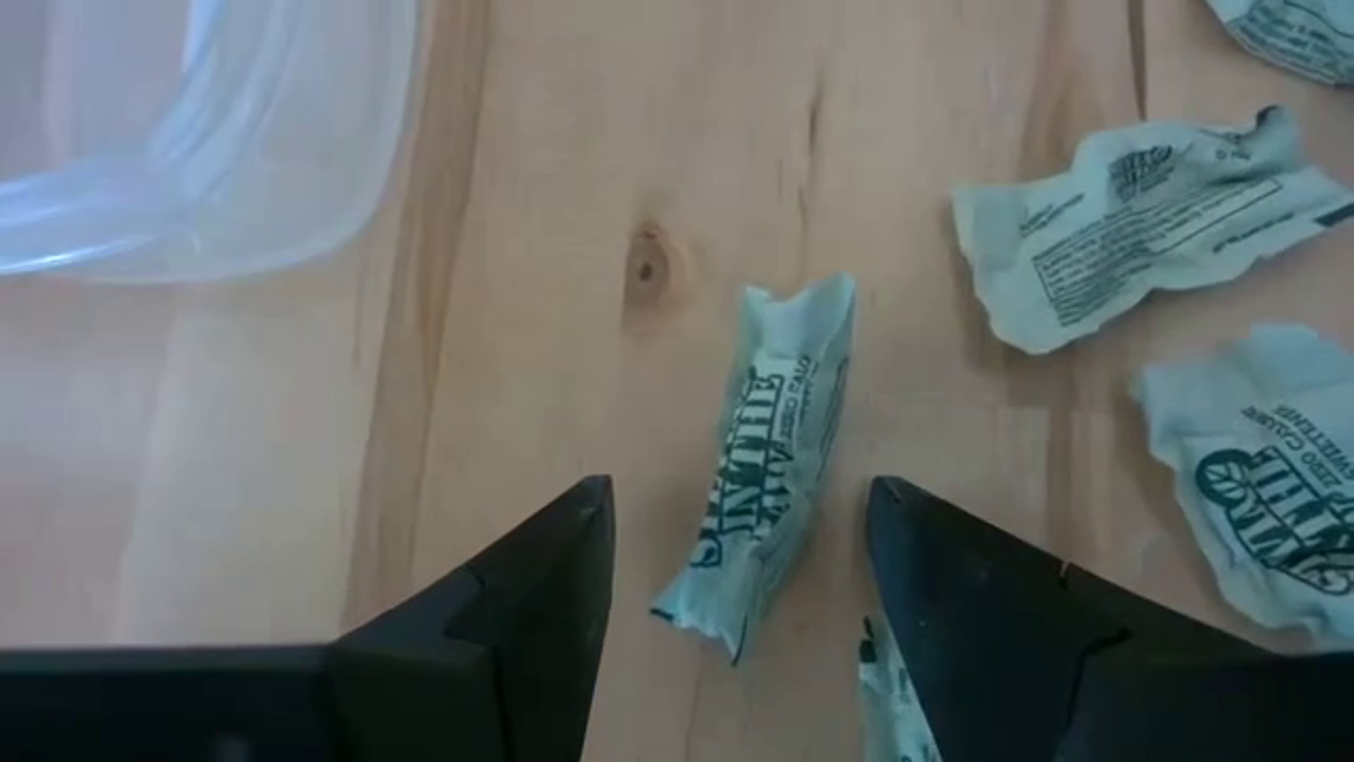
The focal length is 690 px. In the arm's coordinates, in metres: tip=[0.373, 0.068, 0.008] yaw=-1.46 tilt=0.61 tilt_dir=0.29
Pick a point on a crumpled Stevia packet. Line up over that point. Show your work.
Crumpled Stevia packet: pixel (766, 460)
Going straight down, the gripper lands at: (746, 507)
Gap right in the picture: about 0.004 m
Gap up in the picture: about 0.007 m
Picture right, in the arm's axes = (cos(yaw), sin(yaw)) = (cos(-1.46), sin(-1.46)) = (0.111, -0.994)
Picture up, in the arm's axes = (-sin(yaw), cos(yaw)) = (0.994, 0.111)
Move = gap right * picture right + gap up * picture up = 0.004 * (0.111, -0.994) + 0.007 * (0.994, 0.111) = (0.007, -0.003) m
Target = tip + move = (0.373, 0.068) + (0.007, -0.003) = (0.380, 0.065) m
Distance to move = sqrt(0.007^2 + (-0.003)^2) = 0.008 m
Lined up before the move (within 0.02 m)? 0.008 < 0.02, so yes
